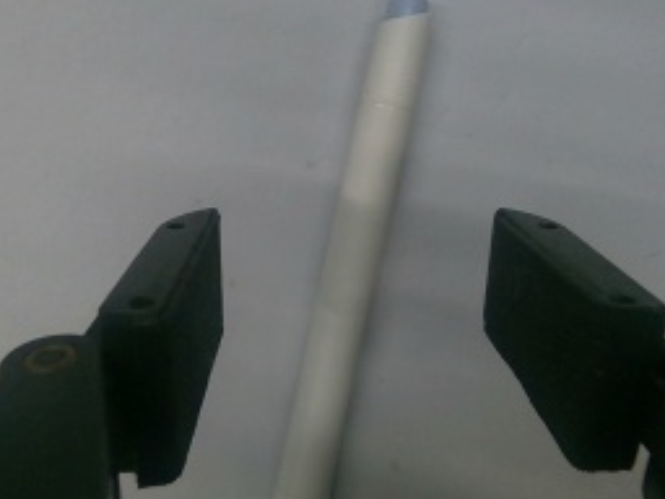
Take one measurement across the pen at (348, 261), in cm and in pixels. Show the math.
Physical span ≈ 1.3 cm
Opposite edges: (326, 257), (379, 268)
Span in pixels = √((379 - 326)² + (268 - 257)²) = 54 px
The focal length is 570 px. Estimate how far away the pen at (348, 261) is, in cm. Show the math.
Distance = focal length · physical span / span in pixels = 570 · 1.3 / 54 = 13.7 cm
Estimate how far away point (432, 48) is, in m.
0.146
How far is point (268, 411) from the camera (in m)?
0.139
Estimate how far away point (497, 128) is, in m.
0.144
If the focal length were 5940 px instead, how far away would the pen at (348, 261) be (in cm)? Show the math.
Distance = focal length · physical span / span in pixels = 5940 · 1.3 / 54 = 143.0 cm
